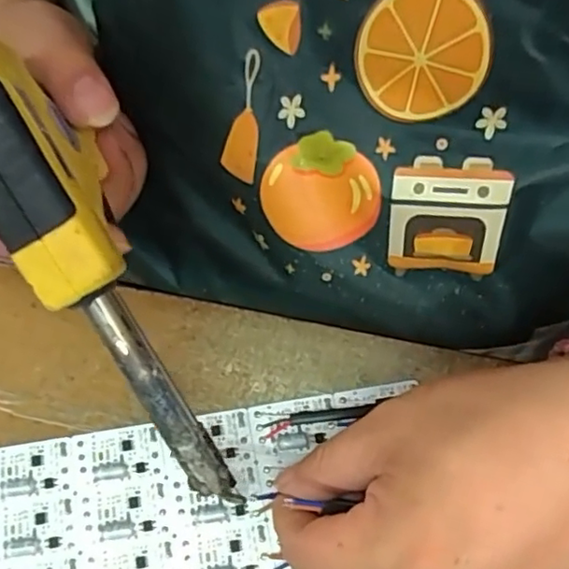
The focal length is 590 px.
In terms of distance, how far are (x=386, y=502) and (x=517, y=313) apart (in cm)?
14.2

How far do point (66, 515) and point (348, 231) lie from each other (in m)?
0.172

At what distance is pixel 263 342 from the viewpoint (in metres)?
0.279

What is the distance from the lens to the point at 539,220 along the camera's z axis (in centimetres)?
25.3

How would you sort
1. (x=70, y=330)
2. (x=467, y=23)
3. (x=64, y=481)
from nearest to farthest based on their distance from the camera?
1. (x=467, y=23)
2. (x=64, y=481)
3. (x=70, y=330)

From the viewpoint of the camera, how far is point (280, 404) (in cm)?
26.5

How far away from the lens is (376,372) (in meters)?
0.277

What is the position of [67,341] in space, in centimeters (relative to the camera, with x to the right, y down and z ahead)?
(-10.3, 2.9, 27.1)

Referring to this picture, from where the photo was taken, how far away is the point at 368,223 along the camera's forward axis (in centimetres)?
25.9

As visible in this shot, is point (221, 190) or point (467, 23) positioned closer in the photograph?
point (467, 23)

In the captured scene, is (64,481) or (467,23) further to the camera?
(64,481)

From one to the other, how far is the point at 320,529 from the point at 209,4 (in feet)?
0.617

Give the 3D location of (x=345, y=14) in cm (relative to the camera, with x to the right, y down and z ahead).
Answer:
(2.0, -8.9, 23.0)

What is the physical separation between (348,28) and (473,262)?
100 millimetres

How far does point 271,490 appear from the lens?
0.805 feet

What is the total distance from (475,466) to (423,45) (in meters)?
0.144

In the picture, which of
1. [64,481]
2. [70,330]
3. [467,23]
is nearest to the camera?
[467,23]

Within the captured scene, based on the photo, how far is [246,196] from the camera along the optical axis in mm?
259

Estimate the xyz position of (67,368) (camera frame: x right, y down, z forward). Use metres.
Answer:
(-0.102, 0.041, 0.265)

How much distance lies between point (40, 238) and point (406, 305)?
16.0cm

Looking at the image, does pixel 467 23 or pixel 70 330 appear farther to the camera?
pixel 70 330

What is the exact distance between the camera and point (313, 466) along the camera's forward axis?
0.218 meters

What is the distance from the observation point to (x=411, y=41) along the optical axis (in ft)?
0.741
